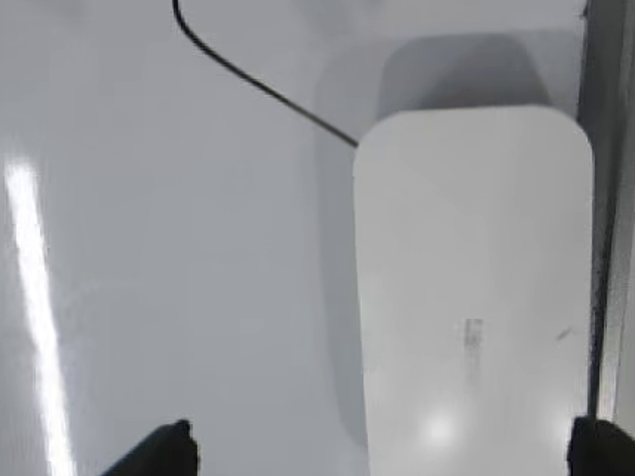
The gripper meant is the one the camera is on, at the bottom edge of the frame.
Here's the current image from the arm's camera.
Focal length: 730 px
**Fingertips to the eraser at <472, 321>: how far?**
82 mm

